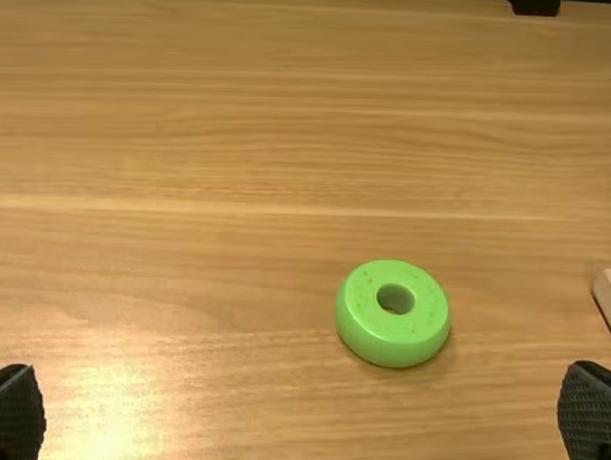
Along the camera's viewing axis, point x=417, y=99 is 41.4 centimetres out.
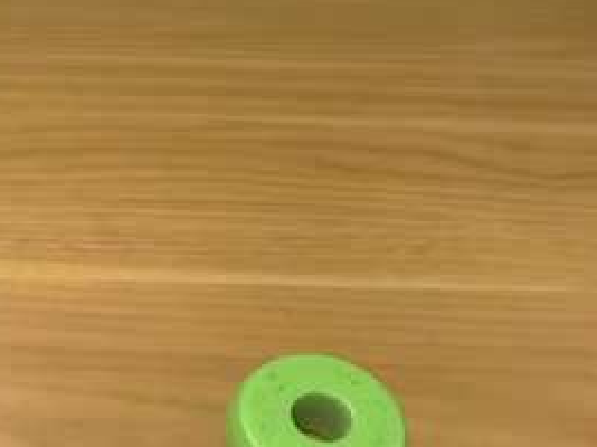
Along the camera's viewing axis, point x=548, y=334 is 32.3 centimetres out.
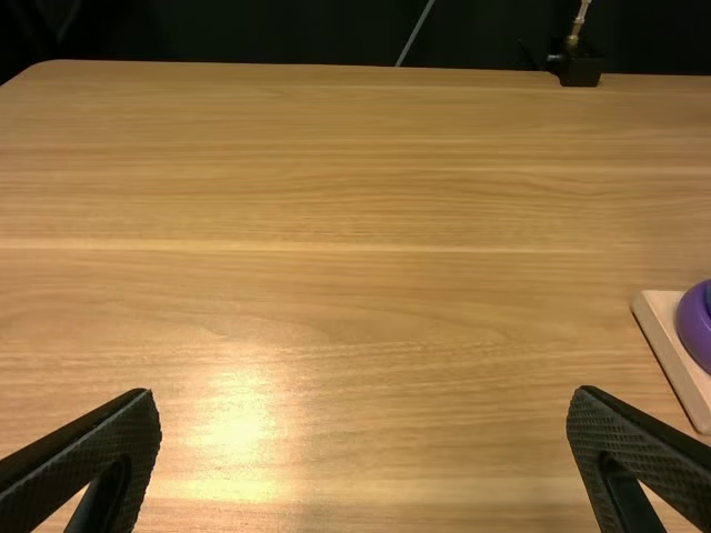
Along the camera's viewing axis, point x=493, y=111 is 47.8 centimetres out.
